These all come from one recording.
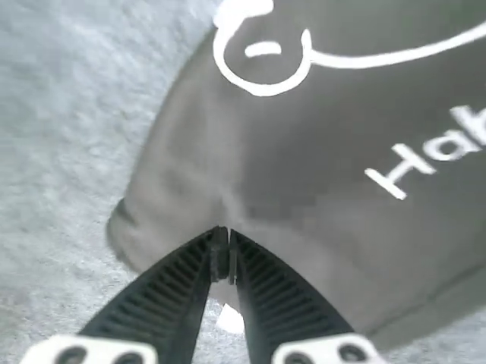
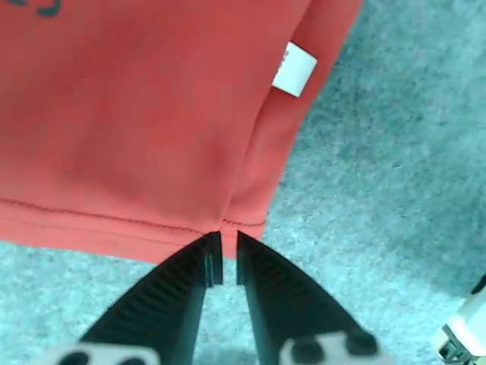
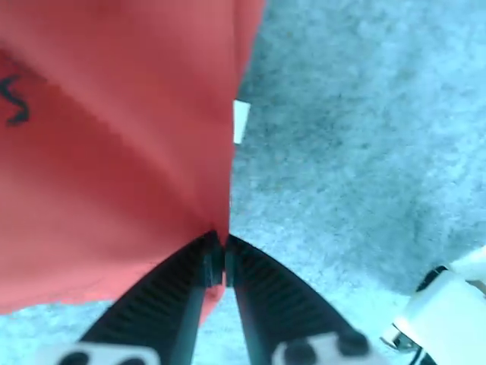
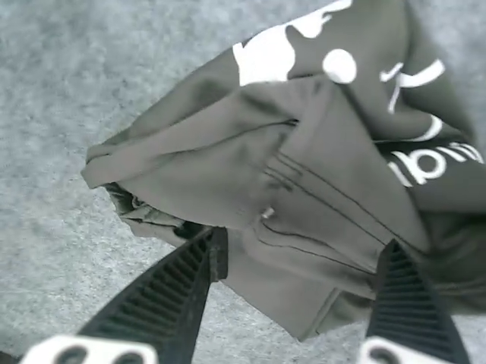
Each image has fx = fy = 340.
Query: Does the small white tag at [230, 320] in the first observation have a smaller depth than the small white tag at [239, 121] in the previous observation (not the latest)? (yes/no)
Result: no
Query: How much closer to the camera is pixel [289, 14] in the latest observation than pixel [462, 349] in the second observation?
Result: 108 millimeters
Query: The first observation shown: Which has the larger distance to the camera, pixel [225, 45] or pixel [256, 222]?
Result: pixel [256, 222]
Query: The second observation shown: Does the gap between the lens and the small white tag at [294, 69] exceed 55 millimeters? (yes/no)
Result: yes
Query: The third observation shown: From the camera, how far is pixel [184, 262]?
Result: 111 millimeters
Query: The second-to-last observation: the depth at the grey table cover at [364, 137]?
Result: 147 millimeters
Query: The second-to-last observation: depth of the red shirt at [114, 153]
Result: 109 millimeters
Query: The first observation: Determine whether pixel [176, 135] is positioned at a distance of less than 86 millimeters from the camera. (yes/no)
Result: no
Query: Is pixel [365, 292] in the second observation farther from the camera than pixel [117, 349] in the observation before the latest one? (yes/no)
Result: yes
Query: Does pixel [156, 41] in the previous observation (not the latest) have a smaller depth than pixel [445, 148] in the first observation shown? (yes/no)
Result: yes
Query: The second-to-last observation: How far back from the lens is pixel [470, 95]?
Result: 152 millimeters
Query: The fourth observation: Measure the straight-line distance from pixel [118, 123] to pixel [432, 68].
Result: 138 millimeters
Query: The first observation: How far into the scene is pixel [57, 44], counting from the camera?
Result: 120 millimeters
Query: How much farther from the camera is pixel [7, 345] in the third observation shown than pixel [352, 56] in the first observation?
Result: 33 millimeters
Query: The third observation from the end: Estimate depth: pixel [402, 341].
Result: 231 millimeters
